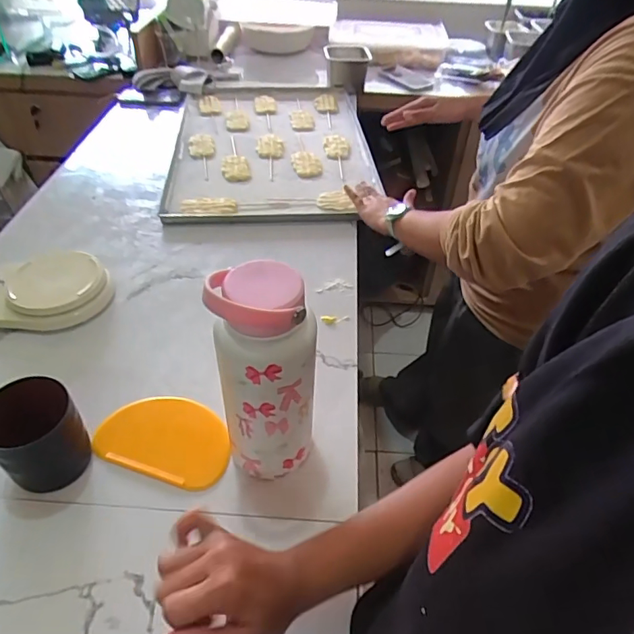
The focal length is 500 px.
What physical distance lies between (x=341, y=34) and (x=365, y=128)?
0.586 m

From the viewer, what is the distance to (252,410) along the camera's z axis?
0.447 metres

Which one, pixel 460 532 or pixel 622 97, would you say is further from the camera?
pixel 622 97

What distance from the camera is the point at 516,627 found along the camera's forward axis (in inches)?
6.66

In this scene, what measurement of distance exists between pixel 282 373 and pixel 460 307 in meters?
0.593

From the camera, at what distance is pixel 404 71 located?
152.2 cm

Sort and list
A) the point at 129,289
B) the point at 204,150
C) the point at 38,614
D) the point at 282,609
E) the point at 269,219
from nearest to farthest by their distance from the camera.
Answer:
the point at 282,609
the point at 38,614
the point at 129,289
the point at 269,219
the point at 204,150

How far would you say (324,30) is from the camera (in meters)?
1.601

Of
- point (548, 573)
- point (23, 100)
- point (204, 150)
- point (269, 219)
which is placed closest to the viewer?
point (548, 573)

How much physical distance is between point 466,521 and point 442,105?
2.974 ft

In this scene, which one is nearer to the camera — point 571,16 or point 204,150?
point 571,16

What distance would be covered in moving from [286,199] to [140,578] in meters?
0.674

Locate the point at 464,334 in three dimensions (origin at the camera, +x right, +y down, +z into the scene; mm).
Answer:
(263, 32, 893)

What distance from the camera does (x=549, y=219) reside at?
0.559 meters

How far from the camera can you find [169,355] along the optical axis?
646 millimetres

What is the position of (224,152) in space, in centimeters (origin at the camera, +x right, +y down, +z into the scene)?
(-20.0, -35.5, 107.9)

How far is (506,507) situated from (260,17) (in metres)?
1.675

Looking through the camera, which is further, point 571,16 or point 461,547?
point 571,16

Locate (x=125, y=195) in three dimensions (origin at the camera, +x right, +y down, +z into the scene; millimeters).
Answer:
(-354, -225, 925)

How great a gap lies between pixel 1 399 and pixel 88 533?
0.153m

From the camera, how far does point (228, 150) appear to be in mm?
1089

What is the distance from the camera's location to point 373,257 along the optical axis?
6.479 ft

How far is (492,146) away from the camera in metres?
0.724
